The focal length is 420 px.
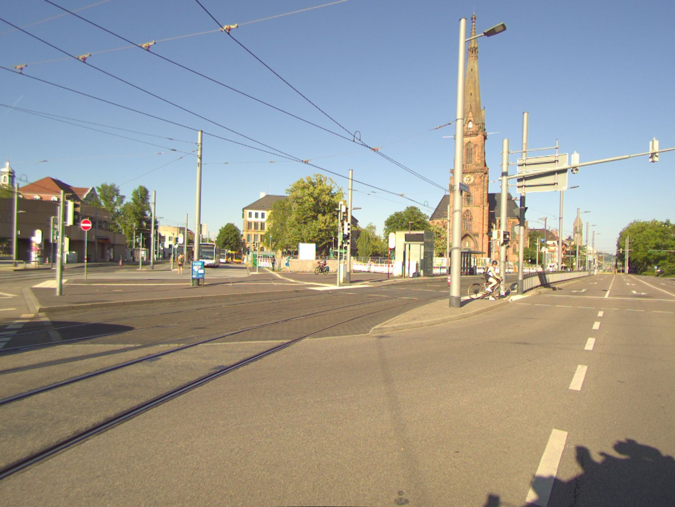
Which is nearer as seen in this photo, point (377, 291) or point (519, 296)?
point (519, 296)

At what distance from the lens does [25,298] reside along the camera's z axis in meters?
12.4

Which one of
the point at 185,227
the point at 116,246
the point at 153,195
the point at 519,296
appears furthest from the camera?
the point at 116,246

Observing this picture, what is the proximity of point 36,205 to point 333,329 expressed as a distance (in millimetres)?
56925

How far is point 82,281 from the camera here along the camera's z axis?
20.4 meters

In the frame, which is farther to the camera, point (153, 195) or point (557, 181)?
point (153, 195)

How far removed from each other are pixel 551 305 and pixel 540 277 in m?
15.4

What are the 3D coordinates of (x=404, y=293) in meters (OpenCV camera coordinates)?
(3.01, 1.76, 18.83)

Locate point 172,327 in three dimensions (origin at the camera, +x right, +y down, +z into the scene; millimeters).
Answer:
(-3494, 1507, 8655)

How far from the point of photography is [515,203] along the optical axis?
22.5 metres

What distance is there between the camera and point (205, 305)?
12.8 metres

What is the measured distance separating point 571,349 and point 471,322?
9.82 feet

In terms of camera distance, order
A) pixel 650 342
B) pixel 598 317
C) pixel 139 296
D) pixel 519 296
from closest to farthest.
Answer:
pixel 650 342
pixel 598 317
pixel 139 296
pixel 519 296

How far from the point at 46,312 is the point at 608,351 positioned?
12.3 meters

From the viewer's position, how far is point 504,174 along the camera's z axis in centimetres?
1938

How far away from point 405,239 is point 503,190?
624 inches

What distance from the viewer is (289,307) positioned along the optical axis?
42.5ft

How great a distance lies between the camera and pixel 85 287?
55.2 ft

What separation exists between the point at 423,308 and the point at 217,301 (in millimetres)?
6800

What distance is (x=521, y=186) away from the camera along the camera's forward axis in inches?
761

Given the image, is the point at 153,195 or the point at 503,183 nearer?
the point at 503,183

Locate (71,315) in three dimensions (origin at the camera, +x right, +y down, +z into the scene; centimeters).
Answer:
(-647, 145, 987)

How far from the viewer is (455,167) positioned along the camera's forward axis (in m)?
13.6
